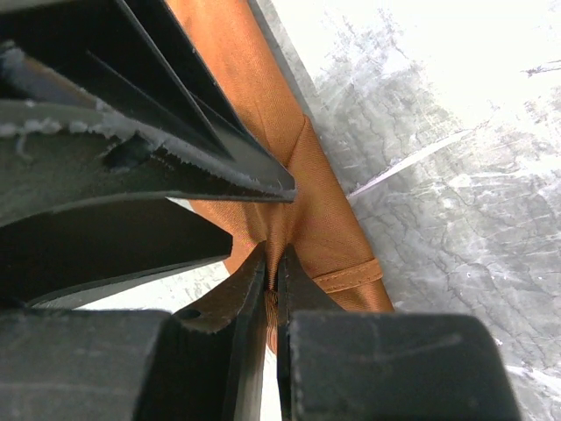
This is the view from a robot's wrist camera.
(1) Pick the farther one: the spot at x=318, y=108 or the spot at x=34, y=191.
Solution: spot at x=318, y=108
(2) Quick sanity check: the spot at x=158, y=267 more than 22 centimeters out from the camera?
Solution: No
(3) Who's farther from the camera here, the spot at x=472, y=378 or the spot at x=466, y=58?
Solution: spot at x=466, y=58
